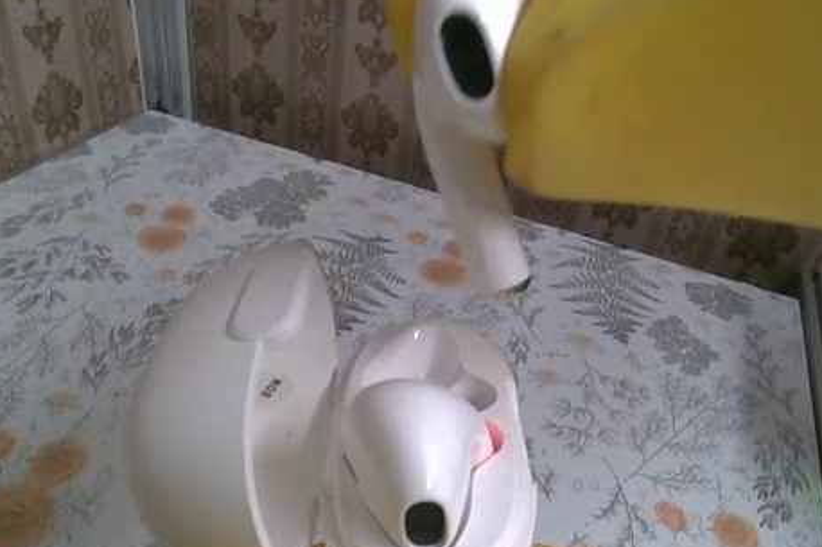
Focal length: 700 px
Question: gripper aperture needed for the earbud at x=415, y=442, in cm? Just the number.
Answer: 1.3

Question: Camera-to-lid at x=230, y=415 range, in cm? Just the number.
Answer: 5.6

